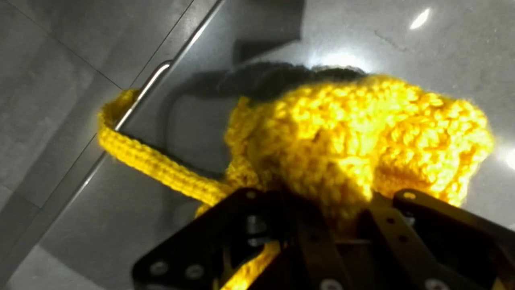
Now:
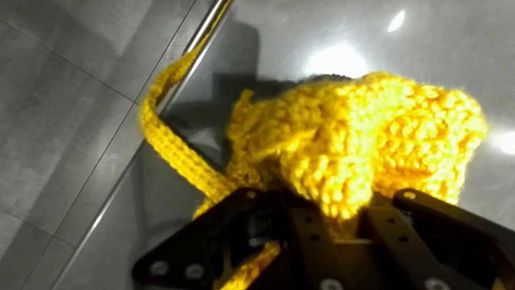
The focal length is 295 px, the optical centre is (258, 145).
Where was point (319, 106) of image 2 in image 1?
moved
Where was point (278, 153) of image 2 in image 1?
moved
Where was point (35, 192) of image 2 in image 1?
[25, 166]
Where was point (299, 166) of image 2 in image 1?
moved
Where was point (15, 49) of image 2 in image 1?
[13, 27]
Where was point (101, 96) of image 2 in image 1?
[94, 82]
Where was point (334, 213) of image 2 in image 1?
moved
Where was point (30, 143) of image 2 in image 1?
[23, 120]
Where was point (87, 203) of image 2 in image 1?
[74, 182]
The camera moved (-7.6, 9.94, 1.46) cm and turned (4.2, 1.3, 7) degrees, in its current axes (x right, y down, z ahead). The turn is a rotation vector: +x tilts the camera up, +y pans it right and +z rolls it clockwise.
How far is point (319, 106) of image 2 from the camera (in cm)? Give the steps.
Same point in image 1: it moved, so can't triangulate
Depth by eye: about 12.5 cm
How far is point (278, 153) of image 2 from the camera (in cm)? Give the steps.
Same point in image 1: it moved, so can't triangulate
Depth by eye: about 12.4 cm
